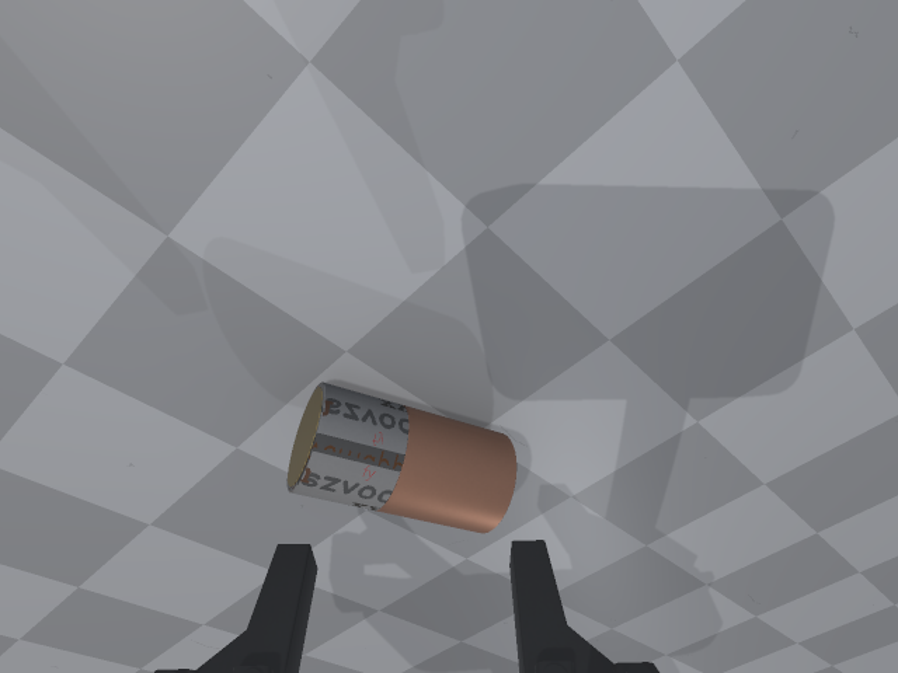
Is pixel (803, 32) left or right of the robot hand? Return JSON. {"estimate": "right"}
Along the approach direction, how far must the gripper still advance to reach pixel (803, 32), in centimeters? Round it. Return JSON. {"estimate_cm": 4}
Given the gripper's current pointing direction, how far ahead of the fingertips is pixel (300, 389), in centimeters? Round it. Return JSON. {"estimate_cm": 3}
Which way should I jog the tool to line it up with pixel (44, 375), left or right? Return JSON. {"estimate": "left"}
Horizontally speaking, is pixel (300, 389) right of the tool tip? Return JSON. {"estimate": false}
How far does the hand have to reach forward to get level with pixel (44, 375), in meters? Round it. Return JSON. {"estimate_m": 0.03}
